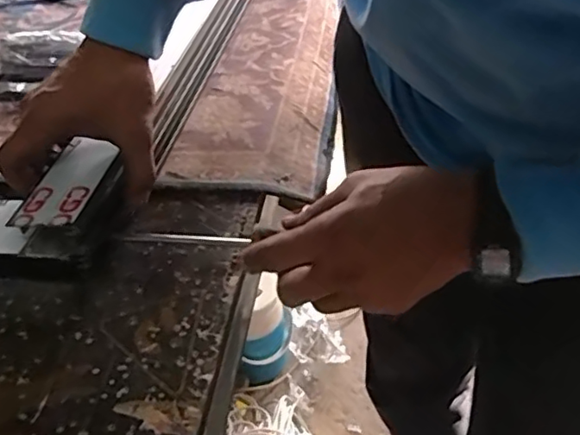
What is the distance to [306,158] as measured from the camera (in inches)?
23.05

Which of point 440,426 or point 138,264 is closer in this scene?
point 138,264

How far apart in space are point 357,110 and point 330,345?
783 mm

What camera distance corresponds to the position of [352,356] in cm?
127.5

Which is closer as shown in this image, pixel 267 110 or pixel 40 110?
pixel 40 110

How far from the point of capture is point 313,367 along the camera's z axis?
49.65 inches

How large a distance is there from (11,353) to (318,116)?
0.393m

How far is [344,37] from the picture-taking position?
563 mm

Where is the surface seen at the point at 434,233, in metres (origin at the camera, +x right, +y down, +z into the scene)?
(0.087, 0.010, 0.361)

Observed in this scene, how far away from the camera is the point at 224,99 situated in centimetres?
65.1

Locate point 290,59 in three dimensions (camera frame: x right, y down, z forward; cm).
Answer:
(0.0, -18.9, 70.6)

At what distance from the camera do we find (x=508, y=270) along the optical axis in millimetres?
355

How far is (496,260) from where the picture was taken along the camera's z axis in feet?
1.159

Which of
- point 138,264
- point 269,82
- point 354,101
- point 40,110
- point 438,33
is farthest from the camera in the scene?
point 269,82

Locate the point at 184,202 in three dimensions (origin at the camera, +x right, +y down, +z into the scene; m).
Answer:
(-0.096, -0.014, 0.532)

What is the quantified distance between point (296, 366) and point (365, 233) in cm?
95.4

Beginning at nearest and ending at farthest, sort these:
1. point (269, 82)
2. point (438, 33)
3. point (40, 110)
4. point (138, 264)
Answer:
point (438, 33), point (40, 110), point (138, 264), point (269, 82)

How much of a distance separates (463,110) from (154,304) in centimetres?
27.4

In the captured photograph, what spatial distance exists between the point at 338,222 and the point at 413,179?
0.056 m

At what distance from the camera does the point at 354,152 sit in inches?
23.30

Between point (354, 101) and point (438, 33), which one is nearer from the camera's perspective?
point (438, 33)

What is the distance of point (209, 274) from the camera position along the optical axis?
46.3cm

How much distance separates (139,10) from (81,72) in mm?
62
